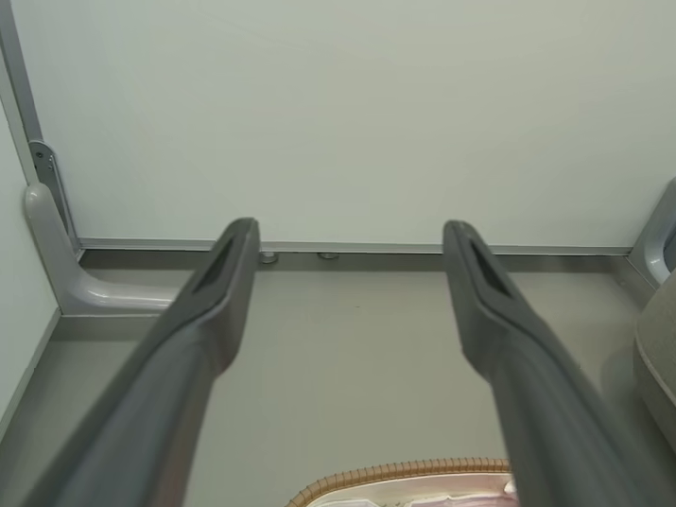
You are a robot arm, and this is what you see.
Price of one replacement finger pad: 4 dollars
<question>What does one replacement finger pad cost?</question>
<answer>4 dollars</answer>
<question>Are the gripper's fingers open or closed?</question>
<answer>Open</answer>
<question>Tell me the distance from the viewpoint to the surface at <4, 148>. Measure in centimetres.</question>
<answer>43.3 cm</answer>
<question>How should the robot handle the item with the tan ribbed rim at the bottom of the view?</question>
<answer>Grip it gently by its rim and keep it level so that anything inside stays put.</answer>
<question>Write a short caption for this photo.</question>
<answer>Two grey gripper fingers reach out over a plain grey surface in front of a white panel.</answer>
